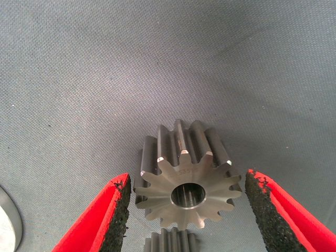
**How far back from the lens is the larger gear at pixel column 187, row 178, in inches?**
approx. 3 in

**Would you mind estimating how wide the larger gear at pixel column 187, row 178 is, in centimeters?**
approx. 4 cm

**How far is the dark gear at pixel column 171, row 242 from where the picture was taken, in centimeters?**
approx. 14 cm

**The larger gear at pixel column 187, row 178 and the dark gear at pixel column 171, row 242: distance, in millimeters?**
approx. 81 mm

